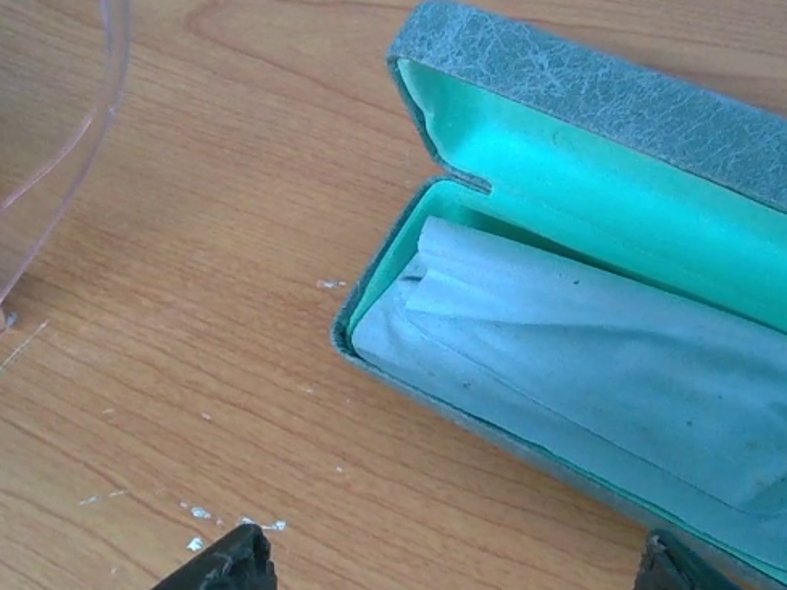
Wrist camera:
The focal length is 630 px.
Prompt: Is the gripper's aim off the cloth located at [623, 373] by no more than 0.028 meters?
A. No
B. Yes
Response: A

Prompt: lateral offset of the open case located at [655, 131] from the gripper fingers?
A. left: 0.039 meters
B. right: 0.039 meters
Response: B

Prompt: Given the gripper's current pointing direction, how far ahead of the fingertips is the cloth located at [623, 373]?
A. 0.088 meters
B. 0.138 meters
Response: A

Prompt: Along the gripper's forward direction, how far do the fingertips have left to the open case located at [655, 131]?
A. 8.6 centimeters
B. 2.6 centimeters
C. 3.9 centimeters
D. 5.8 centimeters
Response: D

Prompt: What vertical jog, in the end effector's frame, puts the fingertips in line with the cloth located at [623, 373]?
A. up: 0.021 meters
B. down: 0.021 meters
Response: B

